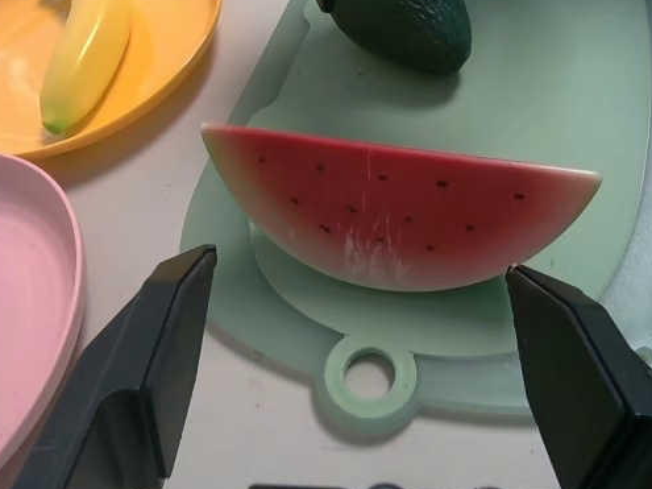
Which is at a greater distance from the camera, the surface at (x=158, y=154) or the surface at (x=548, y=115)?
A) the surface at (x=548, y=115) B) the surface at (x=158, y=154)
B
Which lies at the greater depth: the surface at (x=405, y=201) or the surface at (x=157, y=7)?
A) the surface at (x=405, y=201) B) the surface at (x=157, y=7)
B
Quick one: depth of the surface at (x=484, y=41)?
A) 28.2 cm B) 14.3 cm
A
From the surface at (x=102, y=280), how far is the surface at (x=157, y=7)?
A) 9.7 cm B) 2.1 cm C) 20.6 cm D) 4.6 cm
C
